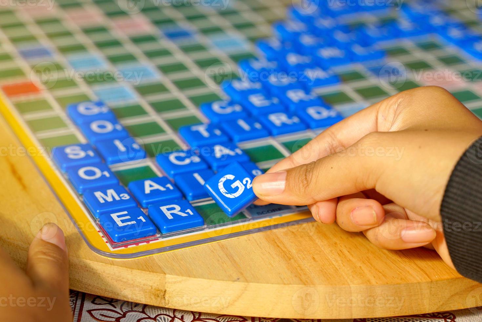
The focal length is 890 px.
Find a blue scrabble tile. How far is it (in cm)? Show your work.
Location: (127, 225)
Edges: (99, 222), (155, 226)
Size in the image = √((155 − 99)² + (226 − 222)²) = 56 px
Physical size ≈ 1.9 cm
Distance = focal length × physical size ÷ size in the image = 890 × 1.9 ÷ 56 = 30.2 cm
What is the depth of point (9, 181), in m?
0.32
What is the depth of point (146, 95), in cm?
39.8
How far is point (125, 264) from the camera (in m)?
0.28
